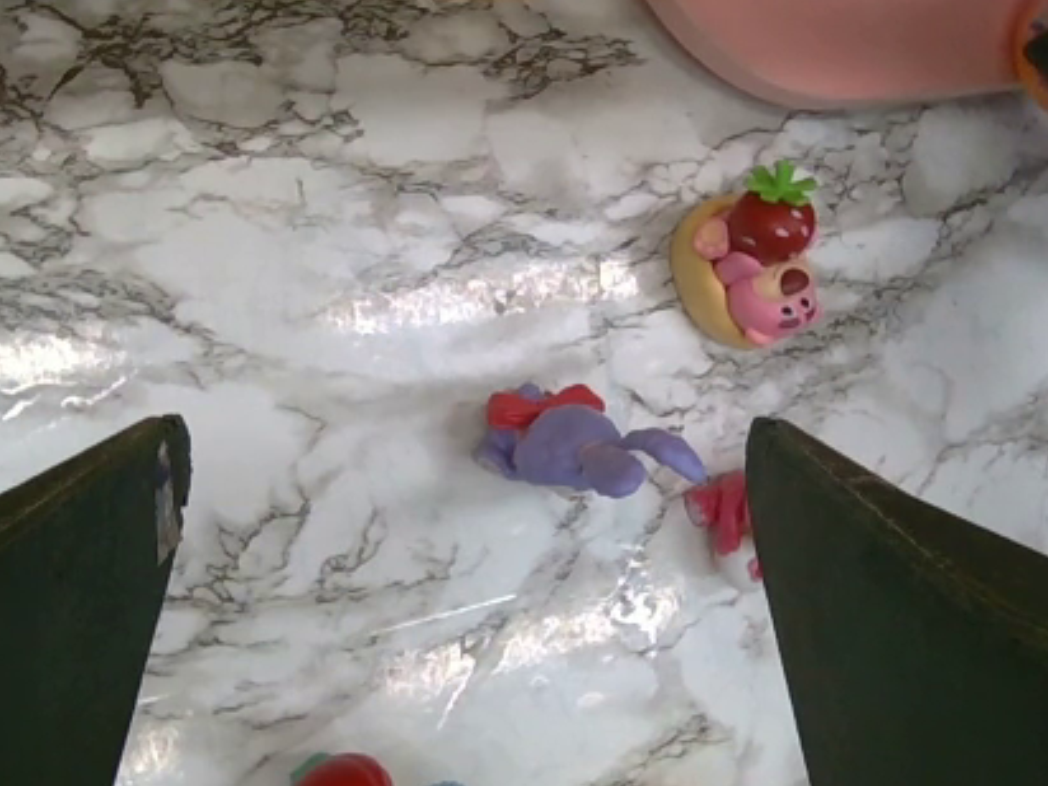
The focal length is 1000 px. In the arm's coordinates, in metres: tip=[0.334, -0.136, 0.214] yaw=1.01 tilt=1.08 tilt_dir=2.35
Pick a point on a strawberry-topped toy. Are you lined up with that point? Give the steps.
Strawberry-topped toy: at (744, 278)
Going straight down, the gripper lands at: (259, 458)
Error right in the image ≈ 0.172 m
Error up in the image ≈ 0.065 m
Image right, in the arm's axes = (cos(yaw), sin(yaw)) = (cos(1.01), sin(1.01)) = (0.532, 0.847)
Image up, in the arm's axes = (-sin(yaw), cos(yaw)) = (-0.847, 0.532)
Move = error right * image right + error up * image up = 0.172 * (0.532, 0.847) + 0.065 * (-0.847, 0.532) = (0.036, 0.180) m
Goal = tip + move = (0.334, -0.136) + (0.036, 0.180) = (0.370, 0.044) m
Distance to move = sqrt(0.036^2 + 0.180^2) = 0.184 m
Lined up (within 0.02 m)? 0.184 >= 0.02, so no
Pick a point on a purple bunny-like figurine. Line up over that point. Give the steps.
Purple bunny-like figurine: at (558, 441)
Going straight down, the gripper lands at: (259, 458)
Error right in the image ≈ 0.087 m
Error up in the image ≈ 0.005 m
Image right, in the arm's axes = (cos(yaw), sin(yaw)) = (cos(1.01), sin(1.01)) = (0.532, 0.847)
Image up, in the arm's axes = (-sin(yaw), cos(yaw)) = (-0.847, 0.532)
Move = error right * image right + error up * image up = 0.087 * (0.532, 0.847) + 0.005 * (-0.847, 0.532) = (0.042, 0.076) m
Goal = tip + move = (0.334, -0.136) + (0.042, 0.076) = (0.376, -0.060) m
Distance to move = sqrt(0.042^2 + 0.076^2) = 0.087 m
Lined up already (within 0.02 m)? 0.087 >= 0.02, so no
